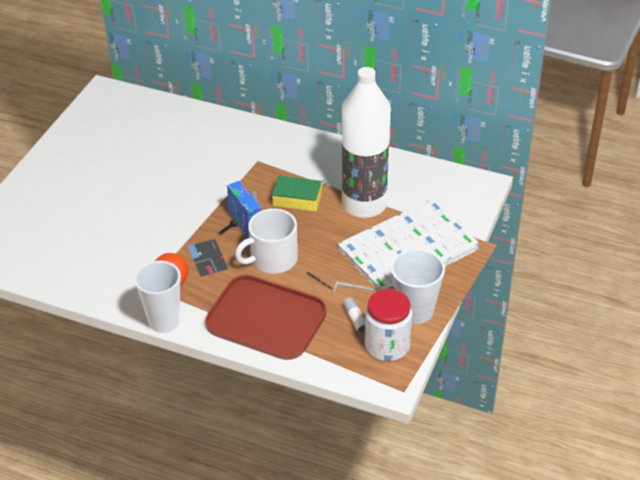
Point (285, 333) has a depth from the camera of 2.1 meters.
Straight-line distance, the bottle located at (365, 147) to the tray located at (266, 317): 0.4 meters.
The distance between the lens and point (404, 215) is 2.3 meters.
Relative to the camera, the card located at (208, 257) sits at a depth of 2.3 meters.
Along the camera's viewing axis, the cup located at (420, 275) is 2.2 meters out.
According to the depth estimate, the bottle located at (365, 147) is 2.2 meters from the camera.
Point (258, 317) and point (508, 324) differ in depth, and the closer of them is point (258, 317).
